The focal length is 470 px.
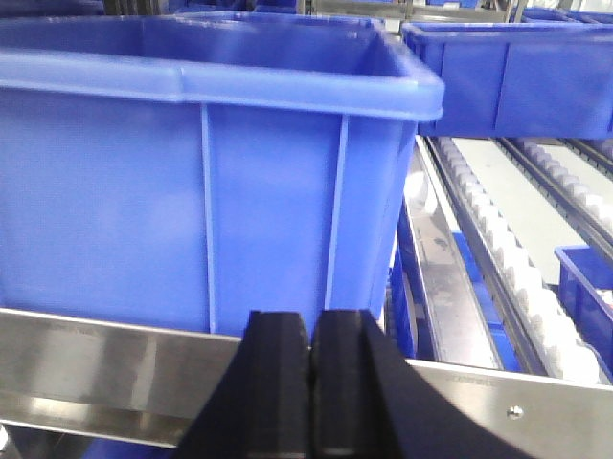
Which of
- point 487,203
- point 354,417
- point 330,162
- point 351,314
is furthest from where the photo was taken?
point 487,203

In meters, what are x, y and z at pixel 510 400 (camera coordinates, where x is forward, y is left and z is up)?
(0.269, -0.116, -0.105)

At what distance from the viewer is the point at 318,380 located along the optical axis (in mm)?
88

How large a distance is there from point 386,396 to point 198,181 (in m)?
0.19

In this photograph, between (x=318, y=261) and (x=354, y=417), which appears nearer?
(x=354, y=417)

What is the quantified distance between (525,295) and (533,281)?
28 millimetres

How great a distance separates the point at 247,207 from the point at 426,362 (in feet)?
0.44

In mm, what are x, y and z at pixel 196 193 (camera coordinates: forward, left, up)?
(251, 58, 11)

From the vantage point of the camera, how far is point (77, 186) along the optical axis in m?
0.26

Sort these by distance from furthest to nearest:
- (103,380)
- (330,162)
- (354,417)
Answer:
(103,380) → (330,162) → (354,417)

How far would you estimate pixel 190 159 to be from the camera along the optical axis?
24.2 centimetres

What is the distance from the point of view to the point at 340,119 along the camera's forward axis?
225 mm

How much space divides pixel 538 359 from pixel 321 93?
0.778ft

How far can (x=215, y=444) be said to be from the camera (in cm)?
6.9

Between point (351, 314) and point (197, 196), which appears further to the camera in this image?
point (197, 196)

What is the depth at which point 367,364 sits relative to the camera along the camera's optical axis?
9.1cm

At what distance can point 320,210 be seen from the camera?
0.820 feet

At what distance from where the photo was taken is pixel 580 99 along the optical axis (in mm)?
793

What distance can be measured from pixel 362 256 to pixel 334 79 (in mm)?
100

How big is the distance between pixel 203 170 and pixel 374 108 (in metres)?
0.09

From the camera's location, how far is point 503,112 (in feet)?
2.64

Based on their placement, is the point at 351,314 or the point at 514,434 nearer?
the point at 351,314

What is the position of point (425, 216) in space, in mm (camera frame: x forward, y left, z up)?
(445, -112, -2)
